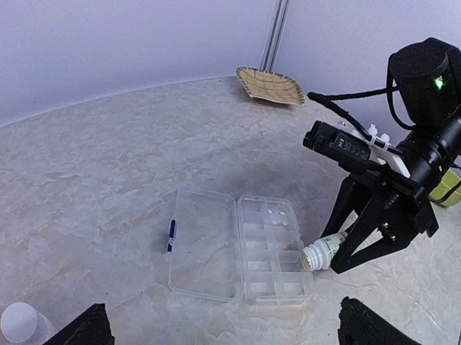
Input: Should the camera swing right or left to carry the white bottle seen at [317, 256] away from the centre of the view?
A: left
B: right
Output: A
Input: With columns numbered from the left edge, is the column shift that would bring the white bottle seen at [317, 256] to the centre positive or negative?
A: negative
B: positive
Output: A
